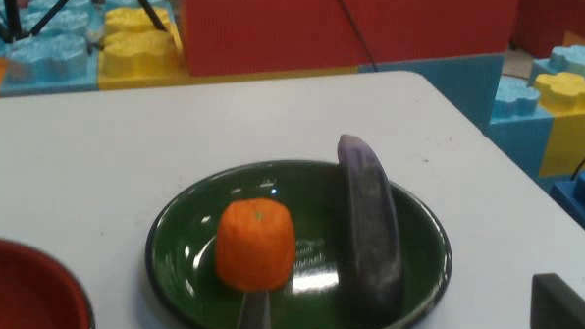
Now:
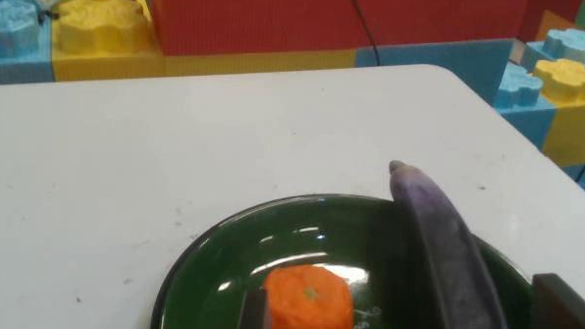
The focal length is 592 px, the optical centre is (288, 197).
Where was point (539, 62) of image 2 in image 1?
[540, 75]
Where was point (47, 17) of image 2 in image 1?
[95, 48]
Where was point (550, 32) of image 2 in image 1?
[554, 49]
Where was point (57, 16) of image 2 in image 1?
[103, 47]
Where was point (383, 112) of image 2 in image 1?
[356, 108]
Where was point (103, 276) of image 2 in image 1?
[120, 219]
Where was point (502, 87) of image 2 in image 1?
[499, 98]
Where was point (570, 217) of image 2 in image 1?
[495, 181]
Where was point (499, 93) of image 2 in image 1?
[496, 104]
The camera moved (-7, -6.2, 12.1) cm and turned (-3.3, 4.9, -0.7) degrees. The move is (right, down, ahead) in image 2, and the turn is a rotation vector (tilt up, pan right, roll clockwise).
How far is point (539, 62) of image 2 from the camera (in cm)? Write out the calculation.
Same point in image 1: (540, 75)
Lens distortion: small
With the camera's turn undone = (540, 75) rotated by (3.3, -4.9, 0.7) degrees = (487, 46)
Parallax in x = 487 - 539 = -52 px
Pixels from centre = 487 - 288 = 199 px
Depth = (focal length · move right - pixels from centre · move ahead) / parallax = (592 · (-7) - 199 · 12.1) / (-52) = (-4144 - 2407.9) / (-52) = -6551.9 / (-52) = 126.0 cm
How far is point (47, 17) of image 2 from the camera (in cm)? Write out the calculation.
Same point in image 1: (95, 48)
Lens distortion: small
With the camera's turn undone = (95, 48) rotated by (3.3, -4.9, 0.7) degrees = (36, 3)
Parallax in y = 3 - 17 = -14 px
Pixels from centre = 3 - 197 = -194 px
Depth = (focal length · move down - pixels from centre · move ahead) / parallax = (592 · (-6.2) - (-194) · 12.1) / (-14) = (-3670.4 - (-2347.4)) / (-14) = -1323 / (-14) = 94.5 cm
